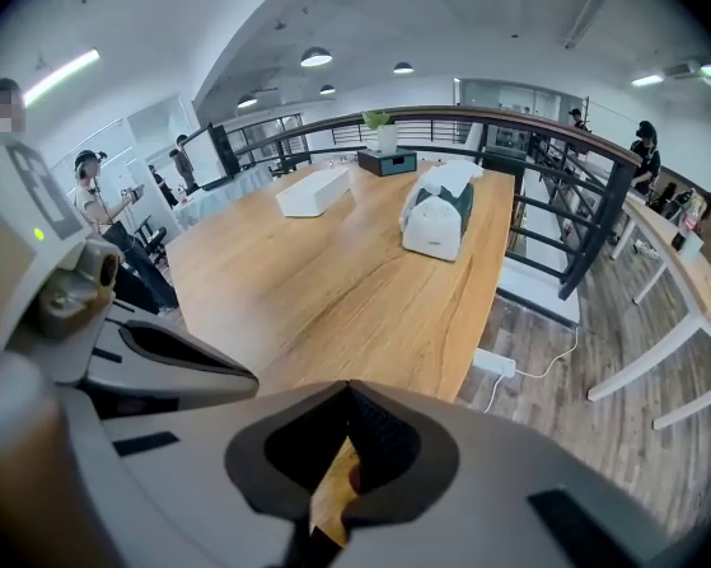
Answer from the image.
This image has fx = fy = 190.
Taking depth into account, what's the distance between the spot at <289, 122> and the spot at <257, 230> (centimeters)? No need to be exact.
Best guess: 707 centimeters.
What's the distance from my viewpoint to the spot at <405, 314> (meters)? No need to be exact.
It's 0.22 meters away.
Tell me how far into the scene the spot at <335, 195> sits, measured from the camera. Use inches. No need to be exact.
About 19 inches from the camera.
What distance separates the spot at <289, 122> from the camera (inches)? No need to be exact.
It's 197 inches away.
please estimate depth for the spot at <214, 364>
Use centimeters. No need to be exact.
It's roughly 11 centimeters from the lens.
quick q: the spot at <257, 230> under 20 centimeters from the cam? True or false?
False
